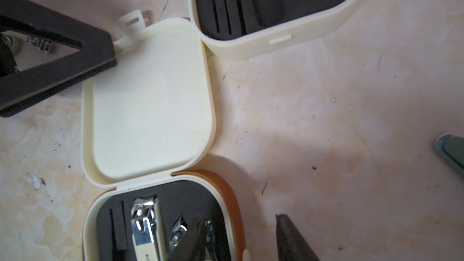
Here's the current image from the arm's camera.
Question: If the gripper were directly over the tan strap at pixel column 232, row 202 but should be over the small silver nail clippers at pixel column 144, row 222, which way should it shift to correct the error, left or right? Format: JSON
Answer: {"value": "left"}

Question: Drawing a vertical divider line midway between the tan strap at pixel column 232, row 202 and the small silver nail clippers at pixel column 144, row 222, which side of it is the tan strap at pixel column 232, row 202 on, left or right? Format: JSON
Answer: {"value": "right"}

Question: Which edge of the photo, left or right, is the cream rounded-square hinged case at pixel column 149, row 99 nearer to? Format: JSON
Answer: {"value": "left"}

